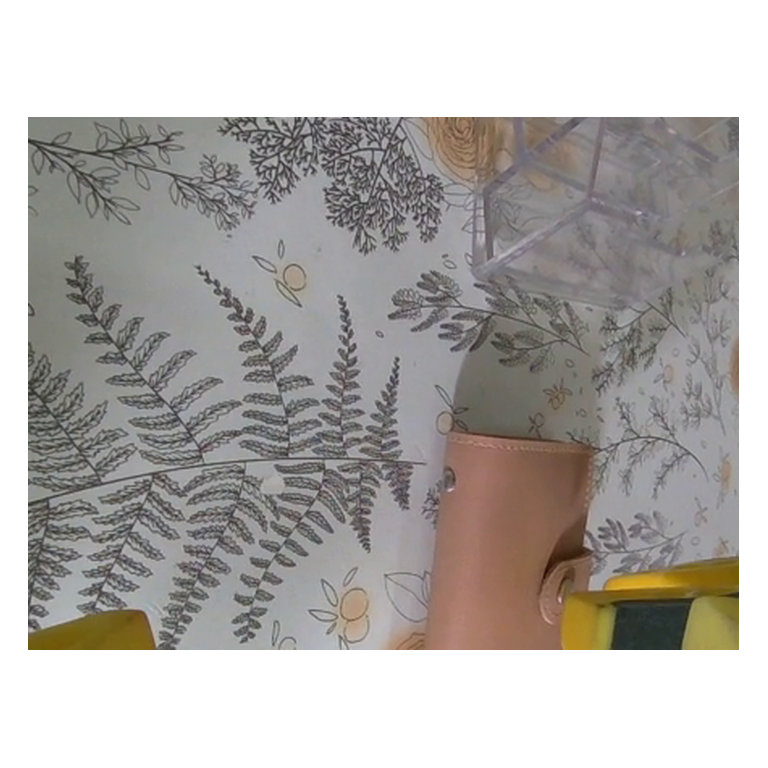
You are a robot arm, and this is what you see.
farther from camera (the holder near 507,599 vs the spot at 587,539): spot at 587,539
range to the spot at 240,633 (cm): 16.9
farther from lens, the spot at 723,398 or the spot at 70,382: spot at 723,398
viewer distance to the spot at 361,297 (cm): 19.4
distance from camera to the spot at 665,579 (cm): 20.0
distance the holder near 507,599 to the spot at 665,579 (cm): 5.2
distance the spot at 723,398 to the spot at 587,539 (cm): 15.1
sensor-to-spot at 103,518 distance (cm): 14.7
